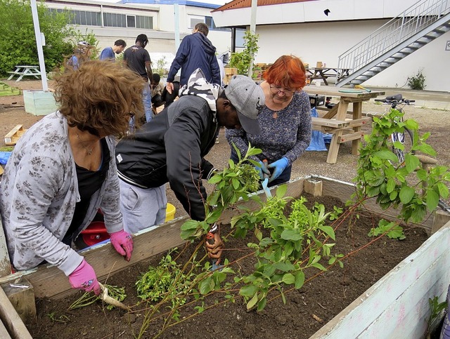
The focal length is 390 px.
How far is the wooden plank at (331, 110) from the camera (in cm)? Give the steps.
Opposite edges: (323, 118), (339, 102)
Physical size ≈ 40.6 cm
Apparent size = √((339 − 323)² + (118 − 102)²) = 23 px
Depth = focal length × physical size ÷ apparent size = 390 × 40.6 ÷ 23 = 688.4 cm
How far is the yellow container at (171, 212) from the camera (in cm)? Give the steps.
Opposite edges: (169, 202), (168, 221)
Physical size ≈ 14.8 cm
Apparent size = √((169 − 168)² + (221 − 202)²) = 19 px
Depth = focal length × physical size ÷ apparent size = 390 × 14.8 ÷ 19 = 303.8 cm
